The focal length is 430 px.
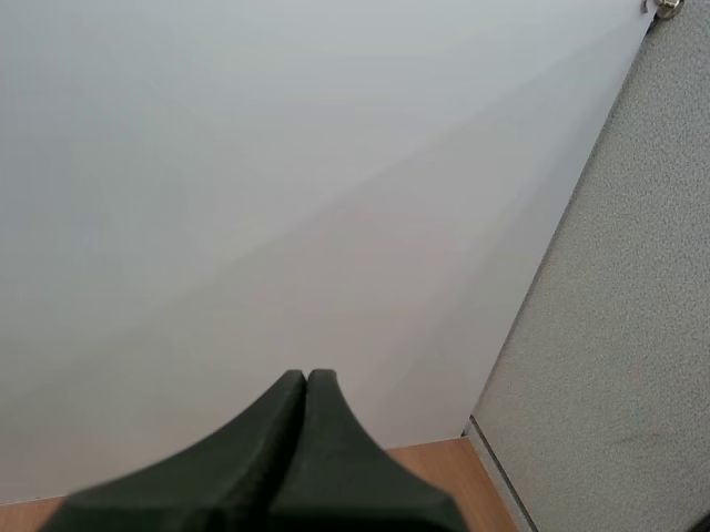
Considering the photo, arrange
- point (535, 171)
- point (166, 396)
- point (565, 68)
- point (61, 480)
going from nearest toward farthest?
1. point (565, 68)
2. point (535, 171)
3. point (166, 396)
4. point (61, 480)

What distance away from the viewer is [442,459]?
67.8 centimetres

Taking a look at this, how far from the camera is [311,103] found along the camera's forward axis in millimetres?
349

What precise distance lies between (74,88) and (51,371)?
0.951ft

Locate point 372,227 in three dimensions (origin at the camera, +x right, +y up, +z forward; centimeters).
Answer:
(1.5, 4.3, 43.6)

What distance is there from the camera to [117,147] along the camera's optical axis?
1.083 ft

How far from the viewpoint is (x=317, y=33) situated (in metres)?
0.321

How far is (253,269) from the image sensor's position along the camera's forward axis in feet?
1.400

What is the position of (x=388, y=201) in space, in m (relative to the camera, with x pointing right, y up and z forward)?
(0.030, 0.068, 0.423)

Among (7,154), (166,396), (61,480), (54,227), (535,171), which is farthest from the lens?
(61,480)

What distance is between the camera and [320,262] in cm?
44.2

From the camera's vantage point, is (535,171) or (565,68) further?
(535,171)

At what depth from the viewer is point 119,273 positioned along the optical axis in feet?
1.282

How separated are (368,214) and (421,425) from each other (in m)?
0.397

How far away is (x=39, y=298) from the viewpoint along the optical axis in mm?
385

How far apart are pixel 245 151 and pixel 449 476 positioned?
1.846 feet

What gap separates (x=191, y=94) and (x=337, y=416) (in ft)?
1.020

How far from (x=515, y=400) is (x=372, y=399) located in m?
0.201

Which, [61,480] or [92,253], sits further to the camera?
[61,480]

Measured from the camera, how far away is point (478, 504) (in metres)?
0.623

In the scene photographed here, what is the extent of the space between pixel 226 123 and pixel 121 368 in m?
0.289

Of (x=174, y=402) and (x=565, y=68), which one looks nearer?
(x=565, y=68)

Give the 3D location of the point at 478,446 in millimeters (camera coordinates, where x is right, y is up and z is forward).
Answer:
(194, -283, 688)
